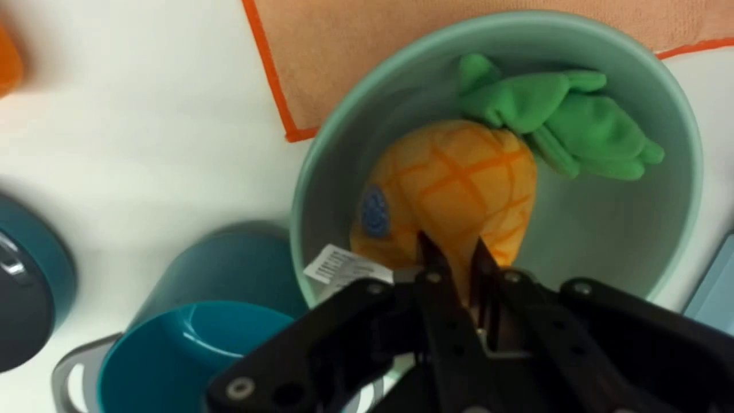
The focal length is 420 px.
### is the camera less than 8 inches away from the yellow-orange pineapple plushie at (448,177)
yes

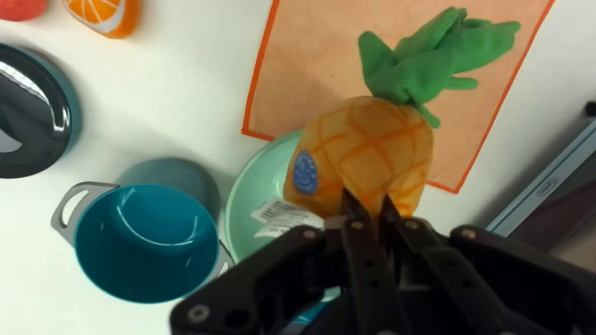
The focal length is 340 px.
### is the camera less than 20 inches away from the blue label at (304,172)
yes

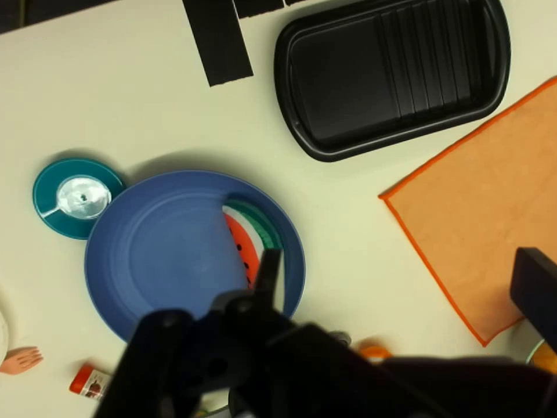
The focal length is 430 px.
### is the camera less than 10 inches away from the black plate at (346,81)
no

